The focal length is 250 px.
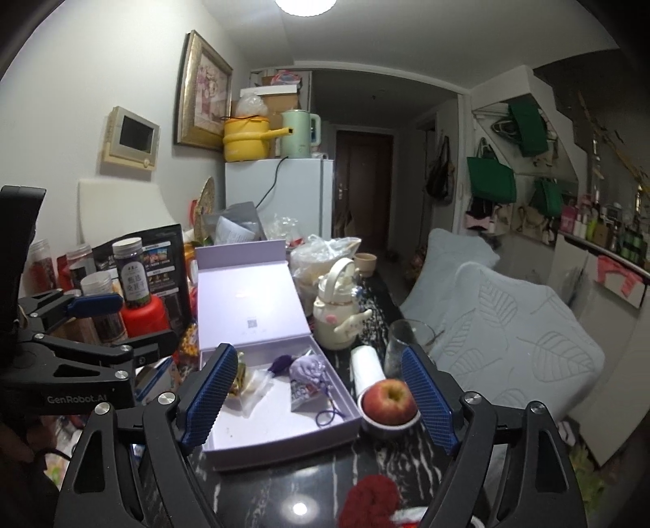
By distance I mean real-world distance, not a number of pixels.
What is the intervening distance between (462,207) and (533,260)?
0.833m

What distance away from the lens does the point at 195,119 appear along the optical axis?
2.439 ft

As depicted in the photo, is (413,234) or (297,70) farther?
(413,234)

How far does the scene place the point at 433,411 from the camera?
0.079m

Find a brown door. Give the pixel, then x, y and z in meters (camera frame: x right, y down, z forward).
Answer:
(363, 182), at (0.680, -1.469, 3.669)

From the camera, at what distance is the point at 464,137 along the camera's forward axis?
1.491 metres

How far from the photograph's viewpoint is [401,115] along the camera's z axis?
2541mm

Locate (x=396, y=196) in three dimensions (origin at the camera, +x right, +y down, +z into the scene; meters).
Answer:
(1.198, -1.253, 3.632)

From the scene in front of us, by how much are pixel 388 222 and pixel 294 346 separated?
12.259 ft

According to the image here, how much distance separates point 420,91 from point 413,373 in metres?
2.433

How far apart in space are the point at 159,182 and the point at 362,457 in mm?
903

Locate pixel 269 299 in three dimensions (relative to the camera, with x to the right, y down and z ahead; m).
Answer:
(-0.107, 0.047, 0.532)

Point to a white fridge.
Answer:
(284, 195)

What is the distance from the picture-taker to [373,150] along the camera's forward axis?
11.408ft

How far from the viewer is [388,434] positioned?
29.8 centimetres

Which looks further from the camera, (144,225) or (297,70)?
(297,70)

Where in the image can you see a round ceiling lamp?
(305, 5)

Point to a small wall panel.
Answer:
(132, 135)

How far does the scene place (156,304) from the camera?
1.282 ft

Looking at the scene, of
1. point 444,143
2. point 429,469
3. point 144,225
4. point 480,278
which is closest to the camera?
point 429,469

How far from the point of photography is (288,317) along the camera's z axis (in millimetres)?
508
